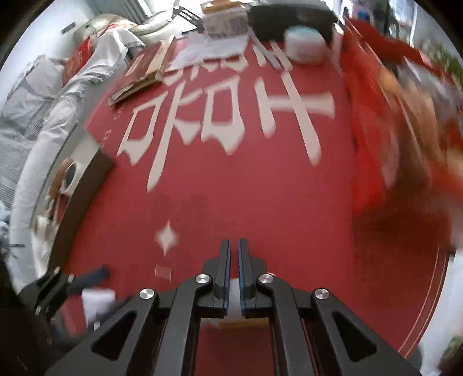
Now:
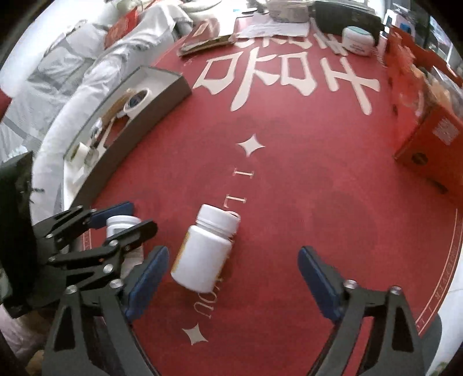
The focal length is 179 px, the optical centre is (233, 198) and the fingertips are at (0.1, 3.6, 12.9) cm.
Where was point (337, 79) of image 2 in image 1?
[275, 111]
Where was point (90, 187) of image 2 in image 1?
[55, 263]
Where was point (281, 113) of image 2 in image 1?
[198, 186]
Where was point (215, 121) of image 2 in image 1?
[134, 206]
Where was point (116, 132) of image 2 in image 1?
[62, 210]
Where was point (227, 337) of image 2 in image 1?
out of view
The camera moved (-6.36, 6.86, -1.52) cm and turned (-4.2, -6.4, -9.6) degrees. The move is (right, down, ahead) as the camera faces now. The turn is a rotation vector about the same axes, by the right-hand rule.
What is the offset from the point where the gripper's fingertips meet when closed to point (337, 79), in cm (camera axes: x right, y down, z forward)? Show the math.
In image 1: (275, 111)
Lens distortion: too large to triangulate
Estimated depth ≈ 17.4 cm
Right of the camera ≈ 14.4 cm
Down from the camera ≈ -16.4 cm
From the fingertips = (right, down, depth) - fingertips = (14.4, -16.4, 17.4) - (0.1, 3.6, 12.9) = (14.3, -20.0, 4.5) cm
Would the fingertips close on that exact spot? no
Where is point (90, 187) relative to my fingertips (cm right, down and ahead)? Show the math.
In image 1: (55, 263)
Lens distortion: too large to triangulate
Estimated depth ≈ 20.0 cm
Right of the camera ≈ -20.9 cm
Down from the camera ≈ -1.5 cm
From the fingertips = (right, down, depth) - fingertips = (-20.9, -1.5, 20.0) - (0.1, 3.6, 12.9) = (-21.0, -5.1, 7.1) cm
Would the fingertips close on that exact spot? no
